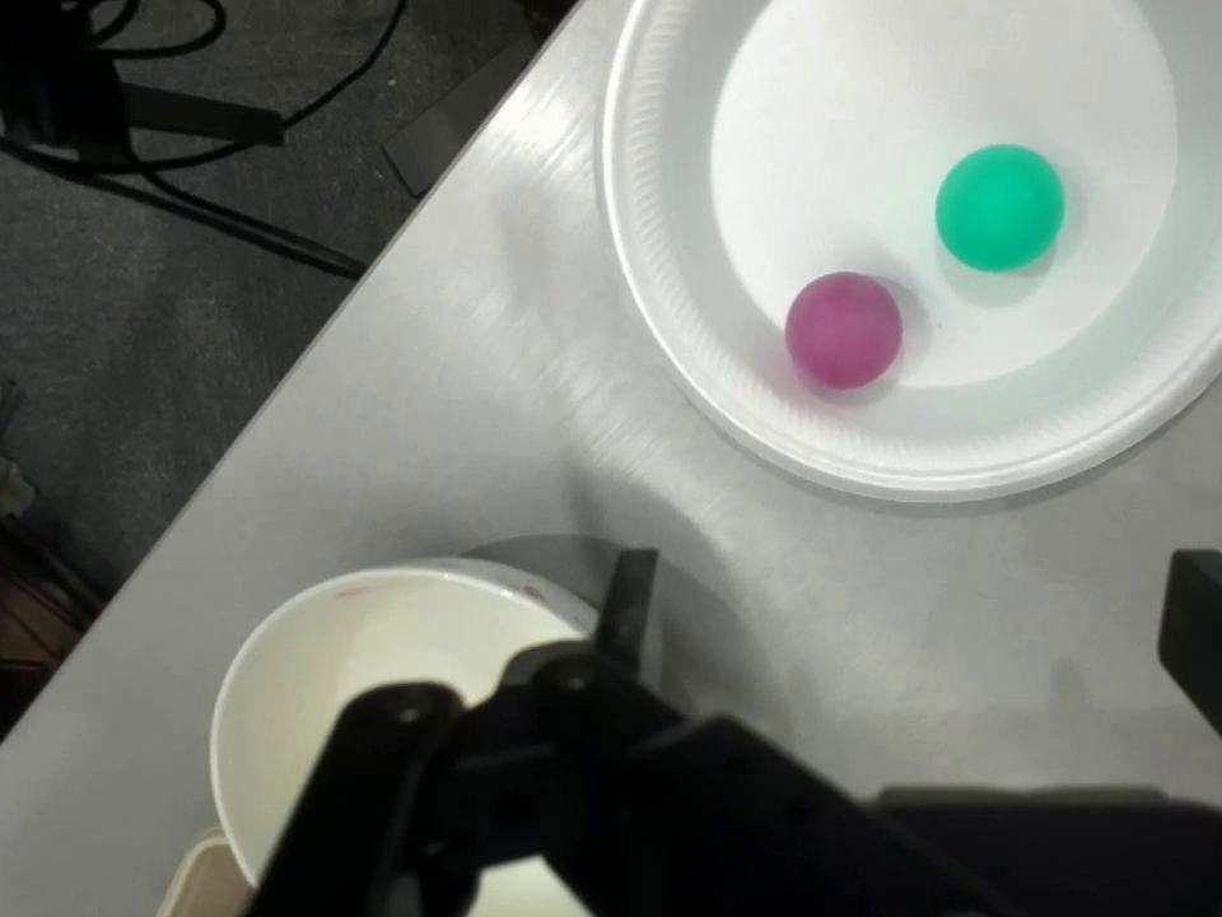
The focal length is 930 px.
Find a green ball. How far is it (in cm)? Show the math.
Location: (998, 209)
Opposite edges: (936, 208), (1064, 208)
Span in the image = 1064 - 936 = 128 px
True span ~ 3.9 cm
Depth = focal length * true span / span in the image = 930 * 3.9 / 128 = 28.3 cm
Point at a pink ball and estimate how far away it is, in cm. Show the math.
Location: (845, 331)
Opposite edges: (784, 331), (903, 331)
Span in the image = 903 - 784 = 119 px
True span ~ 4.0 cm
Depth = focal length * true span / span in the image = 930 * 4.0 / 119 = 31.3 cm
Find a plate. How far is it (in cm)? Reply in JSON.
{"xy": [849, 167], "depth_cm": 32.4}
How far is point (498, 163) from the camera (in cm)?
34.8
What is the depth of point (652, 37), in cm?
30.6
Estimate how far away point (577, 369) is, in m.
0.36
